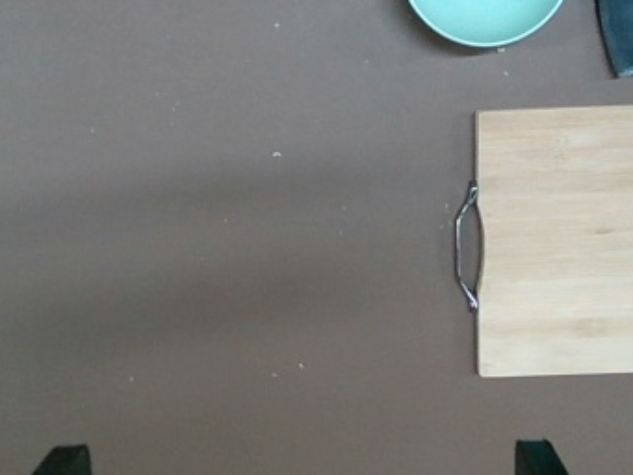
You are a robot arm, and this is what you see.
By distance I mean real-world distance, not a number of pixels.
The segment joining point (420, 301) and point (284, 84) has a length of 8.8 inches.
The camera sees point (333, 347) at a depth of 25.7 inches.
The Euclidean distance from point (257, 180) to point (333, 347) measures 6.5 inches.
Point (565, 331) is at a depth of 24.8 inches.
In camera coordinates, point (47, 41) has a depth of 23.7 inches.
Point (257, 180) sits 24.4 inches from the camera.
